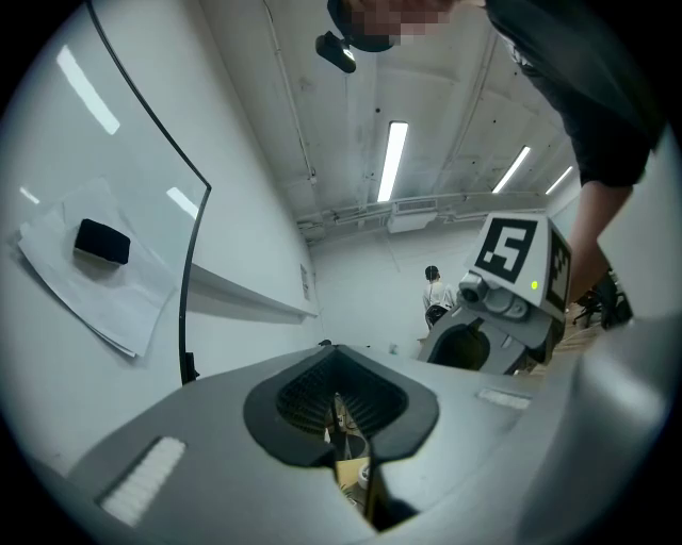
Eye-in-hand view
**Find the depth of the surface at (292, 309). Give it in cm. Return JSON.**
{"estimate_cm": 178}

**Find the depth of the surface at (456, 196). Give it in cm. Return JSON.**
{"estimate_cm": 274}

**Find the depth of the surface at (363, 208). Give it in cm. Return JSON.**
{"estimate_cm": 283}

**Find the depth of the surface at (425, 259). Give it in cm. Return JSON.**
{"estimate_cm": 317}

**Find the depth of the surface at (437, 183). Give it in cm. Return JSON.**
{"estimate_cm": 252}

